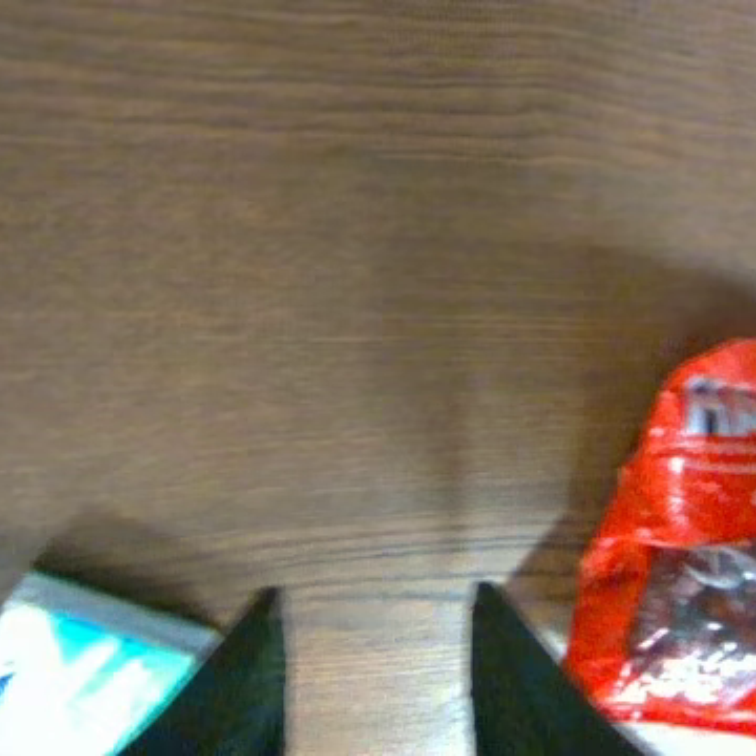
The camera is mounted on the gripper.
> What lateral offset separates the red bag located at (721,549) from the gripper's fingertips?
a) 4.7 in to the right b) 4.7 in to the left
a)
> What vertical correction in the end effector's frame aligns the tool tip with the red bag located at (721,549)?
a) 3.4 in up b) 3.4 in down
b)
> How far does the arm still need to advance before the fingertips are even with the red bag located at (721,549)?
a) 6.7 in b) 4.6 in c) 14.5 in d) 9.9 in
b)
